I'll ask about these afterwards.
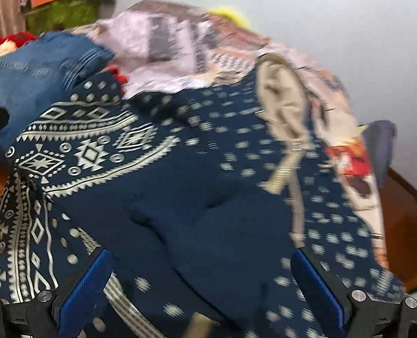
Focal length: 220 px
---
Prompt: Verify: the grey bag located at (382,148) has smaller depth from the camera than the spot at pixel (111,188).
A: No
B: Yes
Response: A

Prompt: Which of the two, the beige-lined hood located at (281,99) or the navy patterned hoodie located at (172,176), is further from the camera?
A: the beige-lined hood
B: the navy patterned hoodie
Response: A

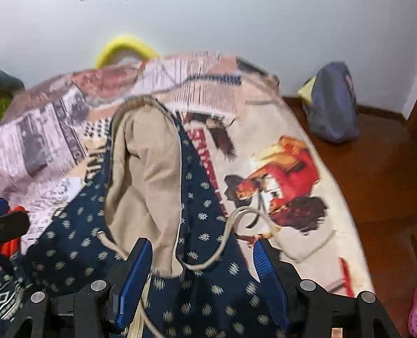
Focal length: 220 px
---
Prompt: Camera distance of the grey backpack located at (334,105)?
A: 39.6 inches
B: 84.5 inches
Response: A

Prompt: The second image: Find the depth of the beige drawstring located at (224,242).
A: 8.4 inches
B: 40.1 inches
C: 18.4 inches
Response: A

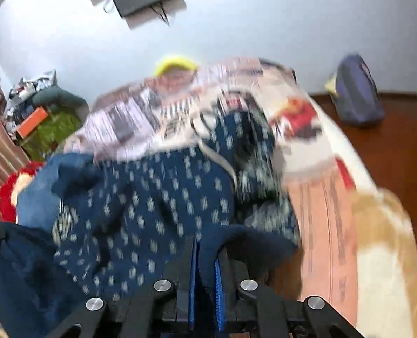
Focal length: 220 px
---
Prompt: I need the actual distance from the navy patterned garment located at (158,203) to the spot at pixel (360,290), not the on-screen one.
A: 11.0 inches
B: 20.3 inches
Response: A

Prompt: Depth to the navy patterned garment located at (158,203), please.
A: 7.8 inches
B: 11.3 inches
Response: B

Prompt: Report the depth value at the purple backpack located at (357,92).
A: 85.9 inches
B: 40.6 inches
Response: B

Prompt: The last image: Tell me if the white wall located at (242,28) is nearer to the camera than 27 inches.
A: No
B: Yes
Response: A

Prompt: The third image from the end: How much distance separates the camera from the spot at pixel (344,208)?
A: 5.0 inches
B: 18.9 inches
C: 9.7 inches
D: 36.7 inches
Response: C

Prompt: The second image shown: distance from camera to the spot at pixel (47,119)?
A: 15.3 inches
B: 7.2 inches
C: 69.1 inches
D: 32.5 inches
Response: A

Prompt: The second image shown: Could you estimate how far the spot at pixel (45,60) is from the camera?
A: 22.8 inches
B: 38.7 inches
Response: B

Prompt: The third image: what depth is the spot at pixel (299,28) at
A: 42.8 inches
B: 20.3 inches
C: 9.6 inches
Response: A

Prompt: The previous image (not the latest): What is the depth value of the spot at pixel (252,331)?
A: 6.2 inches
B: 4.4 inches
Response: A

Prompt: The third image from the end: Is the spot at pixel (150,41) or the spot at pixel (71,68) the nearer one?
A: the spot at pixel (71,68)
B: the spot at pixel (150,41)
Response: A

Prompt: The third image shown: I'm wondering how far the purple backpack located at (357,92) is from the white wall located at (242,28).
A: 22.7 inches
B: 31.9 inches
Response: B

